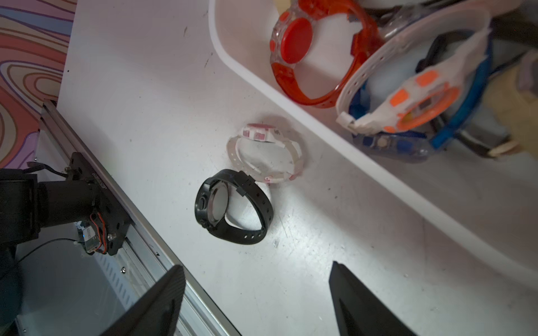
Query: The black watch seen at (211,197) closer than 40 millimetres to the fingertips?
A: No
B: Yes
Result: A
